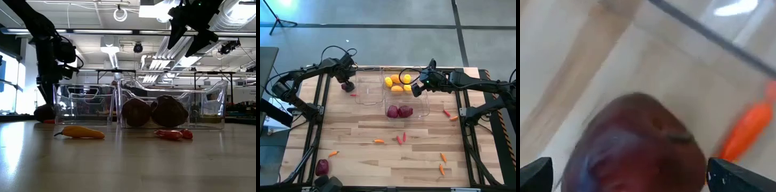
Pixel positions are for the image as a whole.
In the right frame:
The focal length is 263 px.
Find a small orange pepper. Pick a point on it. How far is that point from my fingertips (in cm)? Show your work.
Where the fingertips would meet: at (633, 171), depth: about 11.0 cm
Small orange pepper: at (747, 131), depth: about 15.2 cm
Forward = object depth - fingertip depth = 15.2 - 11.0 = 4.2 cm
Right of the fingertips: about 7.0 cm
Down from the fingertips: about -1.5 cm
Distance = sqrt(forward^2 + right^2 + down^2) = sqrt(4.2^2 + 7.0^2 + (-1.5)^2) = 8.3 cm
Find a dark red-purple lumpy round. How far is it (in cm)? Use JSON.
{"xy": [631, 168], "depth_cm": 10.4}
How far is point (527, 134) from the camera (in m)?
0.166
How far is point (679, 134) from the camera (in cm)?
12.2
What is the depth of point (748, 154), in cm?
16.0
